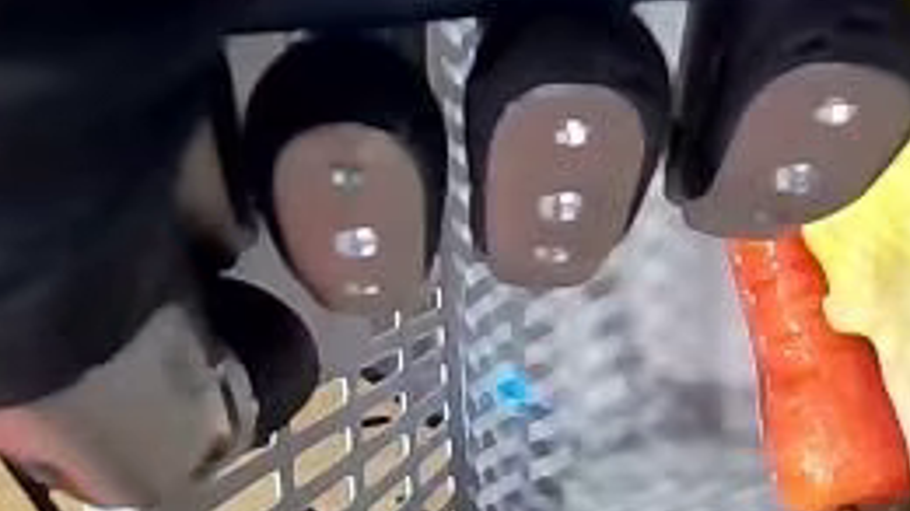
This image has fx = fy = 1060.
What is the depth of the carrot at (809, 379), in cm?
28.7
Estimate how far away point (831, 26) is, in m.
0.077
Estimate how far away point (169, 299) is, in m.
0.083
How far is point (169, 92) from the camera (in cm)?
6.3
